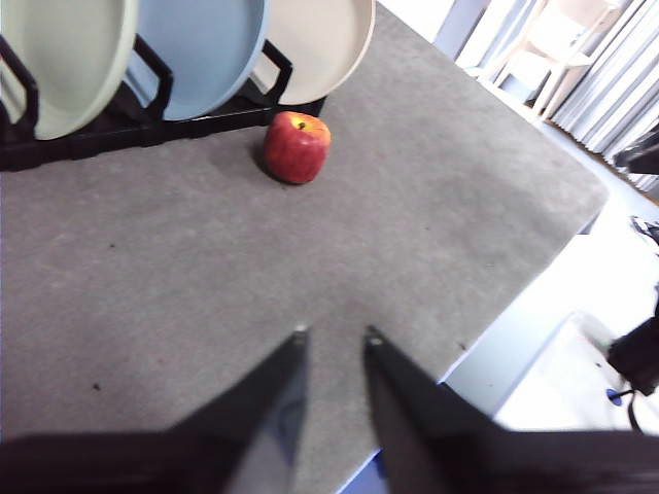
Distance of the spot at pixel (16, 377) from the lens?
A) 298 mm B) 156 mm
A
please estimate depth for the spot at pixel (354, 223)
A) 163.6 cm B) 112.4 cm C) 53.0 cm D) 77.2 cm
C
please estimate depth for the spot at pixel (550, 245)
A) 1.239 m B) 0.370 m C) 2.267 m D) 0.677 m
D
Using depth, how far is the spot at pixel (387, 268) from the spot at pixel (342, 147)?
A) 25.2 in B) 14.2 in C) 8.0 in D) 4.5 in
C
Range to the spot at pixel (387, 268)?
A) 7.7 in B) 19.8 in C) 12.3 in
B
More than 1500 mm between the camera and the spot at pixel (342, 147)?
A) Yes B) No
B
